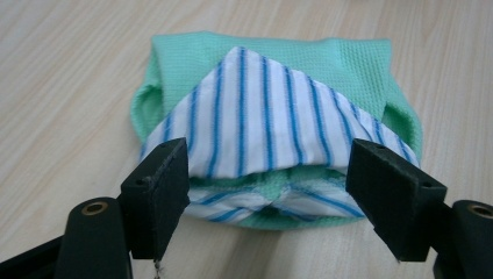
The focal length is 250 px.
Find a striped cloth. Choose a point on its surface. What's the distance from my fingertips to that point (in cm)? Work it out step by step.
Where the fingertips would meet: at (268, 156), depth ≈ 11.4 cm
Striped cloth: at (264, 121), depth ≈ 14.5 cm
Ahead = object depth − fingertip depth = 14.5 − 11.4 = 3.1 cm
Right of the fingertips ≈ 0.1 cm
Down from the fingertips ≈ -1.8 cm
Total distance = √(ahead² + right² + down²) = √(3.1² + 0.1² + (-1.8)²) = 3.6 cm
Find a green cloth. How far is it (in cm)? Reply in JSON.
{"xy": [344, 63], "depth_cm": 17.4}
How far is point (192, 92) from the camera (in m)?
0.154
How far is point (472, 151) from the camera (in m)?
0.169
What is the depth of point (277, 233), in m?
0.144
